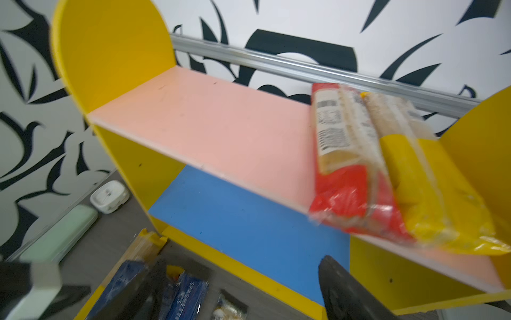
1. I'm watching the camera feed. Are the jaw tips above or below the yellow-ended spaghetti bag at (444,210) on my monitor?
below
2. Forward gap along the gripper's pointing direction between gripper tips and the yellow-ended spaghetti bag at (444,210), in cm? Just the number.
5.7
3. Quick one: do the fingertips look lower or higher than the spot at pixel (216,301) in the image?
higher
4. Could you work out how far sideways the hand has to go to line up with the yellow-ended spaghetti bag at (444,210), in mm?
right 175
